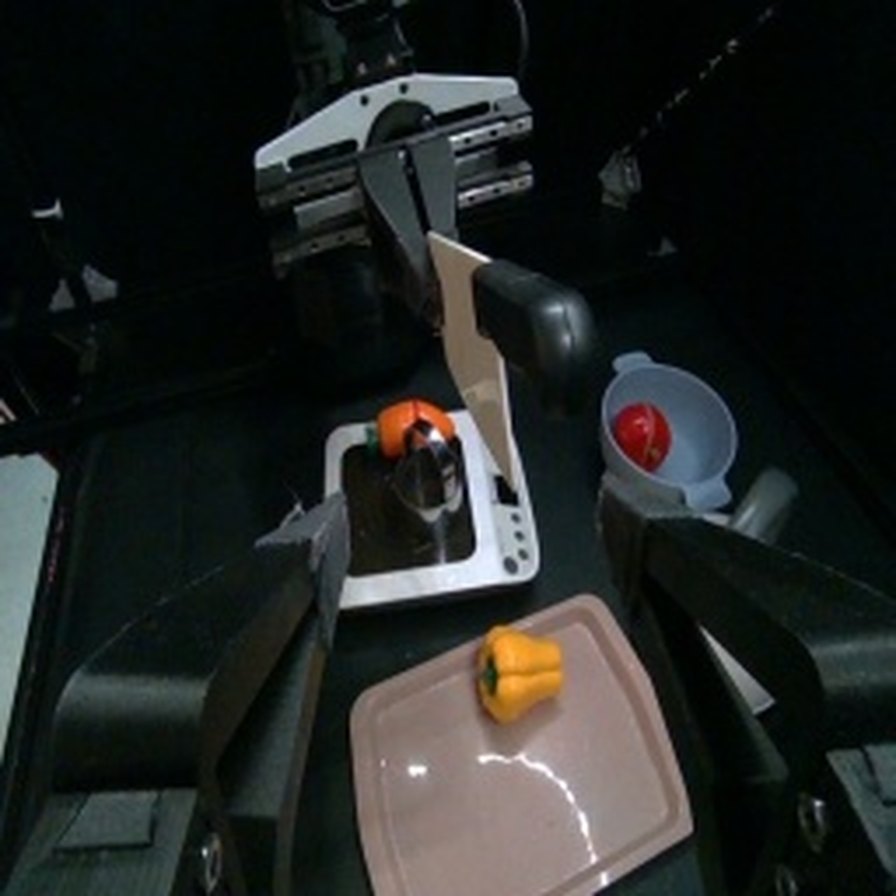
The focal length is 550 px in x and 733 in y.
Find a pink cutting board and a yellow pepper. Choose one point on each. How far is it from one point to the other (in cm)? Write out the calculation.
Pink cutting board: pixel (456, 789), depth ≈ 38.3 cm
Yellow pepper: pixel (519, 666), depth ≈ 38.9 cm
Offset in the image plane ≈ 7.7 cm
Depth offset = 38.9 − 38.3 = 0.6 cm
Distance = √(offset in the image plane² + depth offset²) = √(7.7² + 0.6²) = 7.7 cm
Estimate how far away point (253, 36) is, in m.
0.593
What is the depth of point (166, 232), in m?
0.678
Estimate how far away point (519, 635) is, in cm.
40.5
